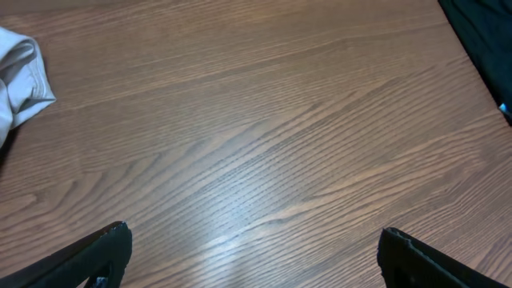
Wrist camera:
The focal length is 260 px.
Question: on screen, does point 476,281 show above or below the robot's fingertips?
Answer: Below

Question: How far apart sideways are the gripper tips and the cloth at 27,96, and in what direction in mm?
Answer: Left 257 millimetres

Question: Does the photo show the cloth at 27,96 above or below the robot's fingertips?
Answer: Above

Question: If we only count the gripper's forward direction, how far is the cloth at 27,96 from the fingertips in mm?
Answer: Around 212 millimetres

